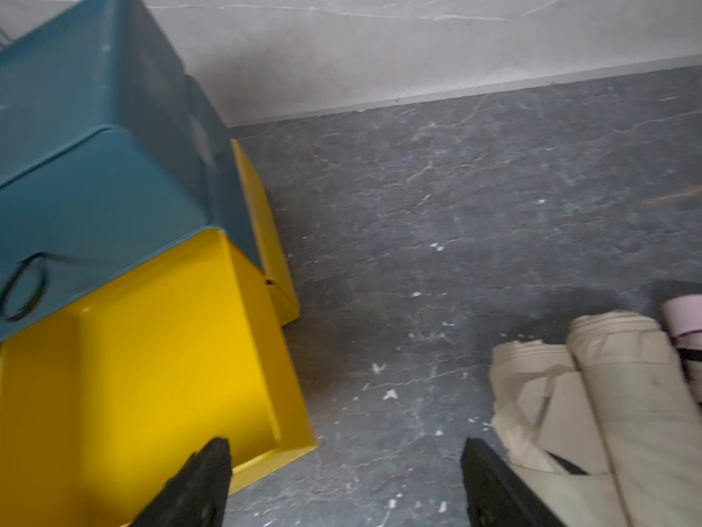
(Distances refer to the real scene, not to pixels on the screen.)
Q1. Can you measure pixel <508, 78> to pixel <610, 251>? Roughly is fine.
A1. 253mm.

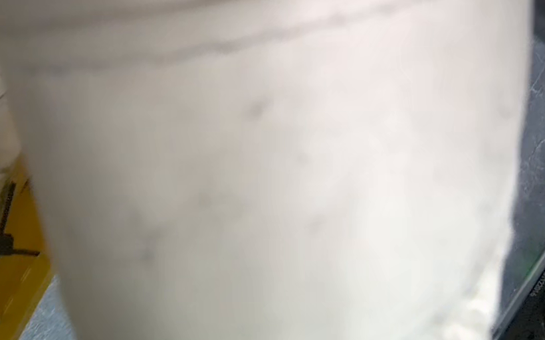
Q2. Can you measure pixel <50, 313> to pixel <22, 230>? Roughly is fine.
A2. 111mm.

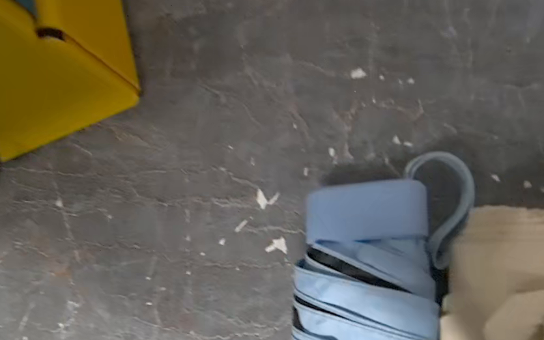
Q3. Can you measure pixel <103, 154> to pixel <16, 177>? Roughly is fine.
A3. 63mm.

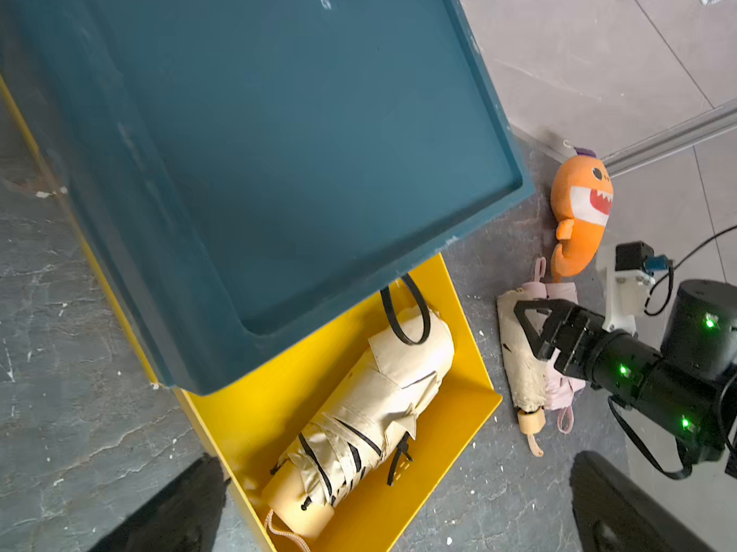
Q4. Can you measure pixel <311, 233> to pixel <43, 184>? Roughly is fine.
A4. 256mm.

